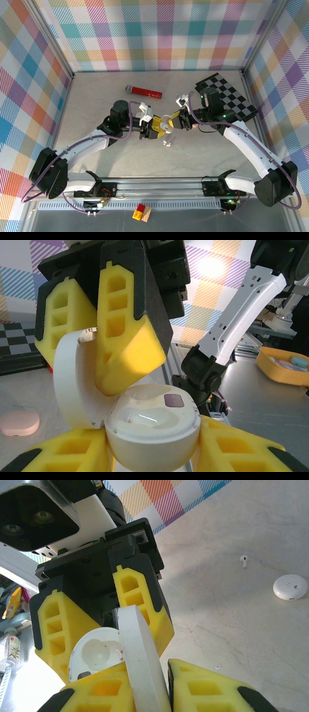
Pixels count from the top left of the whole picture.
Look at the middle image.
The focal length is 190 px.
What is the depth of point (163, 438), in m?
0.06
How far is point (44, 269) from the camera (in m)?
0.12
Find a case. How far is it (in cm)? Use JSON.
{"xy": [152, 421], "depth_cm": 7.0}
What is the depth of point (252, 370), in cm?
71.7
